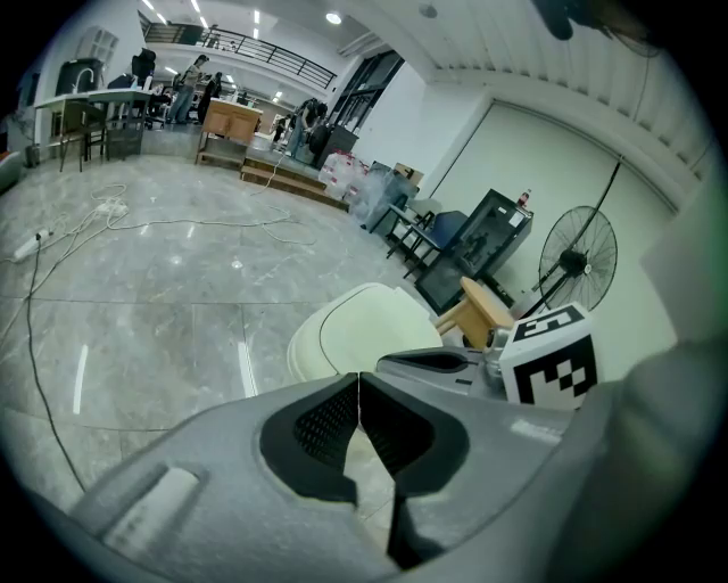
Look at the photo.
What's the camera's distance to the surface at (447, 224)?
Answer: 159.0 cm
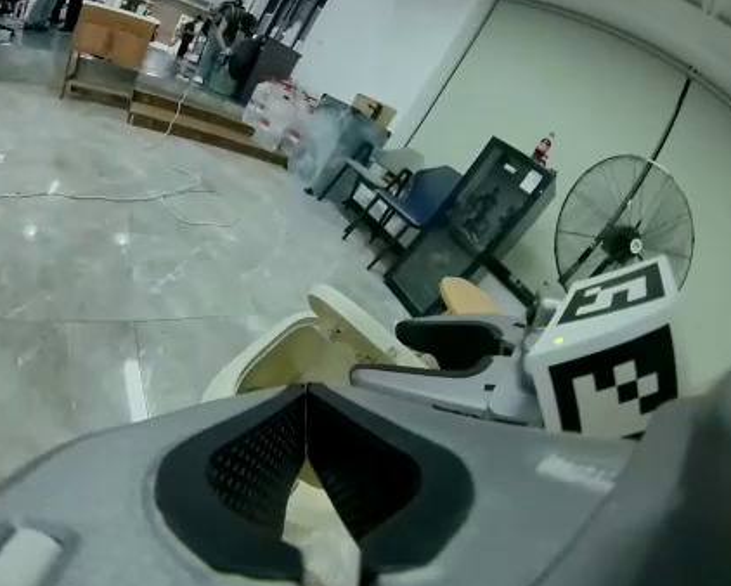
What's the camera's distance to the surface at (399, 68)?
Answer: 197.4 cm
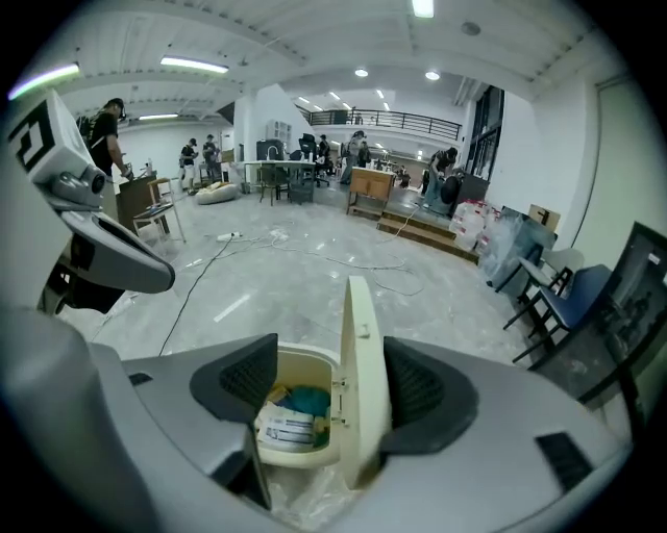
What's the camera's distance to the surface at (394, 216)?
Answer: 220.1 cm
